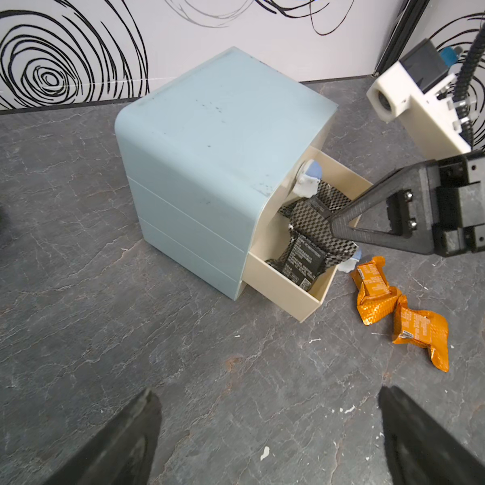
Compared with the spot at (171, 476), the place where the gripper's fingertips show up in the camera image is higher.
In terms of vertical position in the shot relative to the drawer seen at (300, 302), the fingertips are further down.
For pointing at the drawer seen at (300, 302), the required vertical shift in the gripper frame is down.
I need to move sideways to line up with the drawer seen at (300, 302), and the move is 3 cm to the right.
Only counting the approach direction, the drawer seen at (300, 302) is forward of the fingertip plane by 13 cm.
